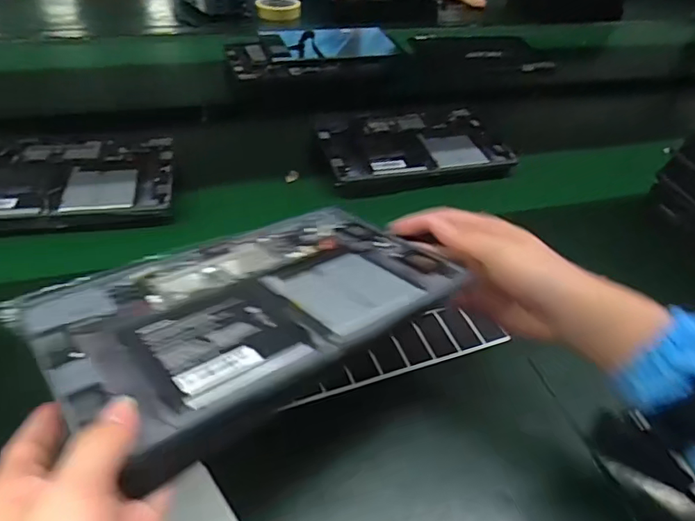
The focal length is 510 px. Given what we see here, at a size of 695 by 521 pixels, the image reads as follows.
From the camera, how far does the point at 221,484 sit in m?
0.374

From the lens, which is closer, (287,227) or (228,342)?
(228,342)

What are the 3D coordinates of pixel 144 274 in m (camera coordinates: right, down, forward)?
(-0.145, 0.010, 0.367)

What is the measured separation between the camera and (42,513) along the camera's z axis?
18.3 centimetres

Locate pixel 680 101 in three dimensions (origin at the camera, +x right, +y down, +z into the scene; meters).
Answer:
(0.650, -0.310, 0.997)

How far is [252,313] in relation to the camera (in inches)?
12.61

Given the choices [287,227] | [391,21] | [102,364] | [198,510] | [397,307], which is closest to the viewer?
[102,364]

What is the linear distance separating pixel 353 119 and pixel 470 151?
17.0 centimetres

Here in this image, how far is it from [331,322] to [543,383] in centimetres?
25.4

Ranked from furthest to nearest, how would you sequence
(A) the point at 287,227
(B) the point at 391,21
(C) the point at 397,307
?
(B) the point at 391,21, (A) the point at 287,227, (C) the point at 397,307

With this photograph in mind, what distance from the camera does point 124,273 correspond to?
0.365 m

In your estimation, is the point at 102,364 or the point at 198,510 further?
the point at 198,510

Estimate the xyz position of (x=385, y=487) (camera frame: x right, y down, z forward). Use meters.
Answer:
(0.029, 0.172, 0.388)

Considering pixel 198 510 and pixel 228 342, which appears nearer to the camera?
pixel 228 342

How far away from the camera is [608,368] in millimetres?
348

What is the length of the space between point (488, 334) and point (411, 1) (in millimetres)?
892

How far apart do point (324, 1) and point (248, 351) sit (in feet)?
3.539

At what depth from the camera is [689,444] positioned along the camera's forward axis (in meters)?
0.336

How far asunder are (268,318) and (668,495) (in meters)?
0.319

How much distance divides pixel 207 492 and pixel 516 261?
0.272 metres

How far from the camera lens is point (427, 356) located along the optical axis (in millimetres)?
472

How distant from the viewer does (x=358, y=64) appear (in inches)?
34.51

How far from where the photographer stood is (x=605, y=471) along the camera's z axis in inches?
15.88
